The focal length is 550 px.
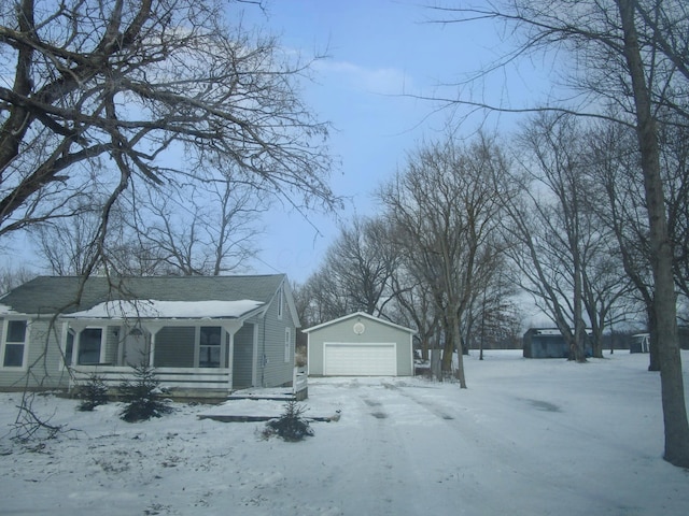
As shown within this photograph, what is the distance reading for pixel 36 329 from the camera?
19.0m

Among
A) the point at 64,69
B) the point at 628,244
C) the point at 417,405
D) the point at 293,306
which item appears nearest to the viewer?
the point at 64,69

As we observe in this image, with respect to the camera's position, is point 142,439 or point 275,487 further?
point 142,439

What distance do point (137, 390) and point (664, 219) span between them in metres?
10.8

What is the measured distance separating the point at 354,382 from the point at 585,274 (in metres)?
17.9

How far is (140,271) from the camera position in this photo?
9.09m

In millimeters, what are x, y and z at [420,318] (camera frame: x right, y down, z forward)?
(6746, 5406, 48938)

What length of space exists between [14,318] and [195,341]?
6.11m

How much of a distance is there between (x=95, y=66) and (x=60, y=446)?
585cm

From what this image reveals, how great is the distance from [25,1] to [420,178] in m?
19.0

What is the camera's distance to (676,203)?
53.0ft

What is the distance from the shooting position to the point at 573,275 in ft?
111

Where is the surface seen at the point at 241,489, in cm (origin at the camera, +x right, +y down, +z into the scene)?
(-121, 273, 647)

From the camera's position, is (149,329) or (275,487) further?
(149,329)

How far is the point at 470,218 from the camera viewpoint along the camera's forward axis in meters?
24.5

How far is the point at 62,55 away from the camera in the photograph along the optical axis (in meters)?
6.30

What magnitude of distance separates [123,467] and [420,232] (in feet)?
65.2

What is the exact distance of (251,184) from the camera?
22.0 ft

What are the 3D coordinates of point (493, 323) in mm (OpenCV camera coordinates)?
(15157, 6621, 55969)

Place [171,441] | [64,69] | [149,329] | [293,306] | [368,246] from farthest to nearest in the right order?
1. [368,246]
2. [293,306]
3. [149,329]
4. [171,441]
5. [64,69]

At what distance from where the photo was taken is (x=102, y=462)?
7.54 meters

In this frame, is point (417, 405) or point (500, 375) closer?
point (417, 405)

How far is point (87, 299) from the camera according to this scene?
20.0 m
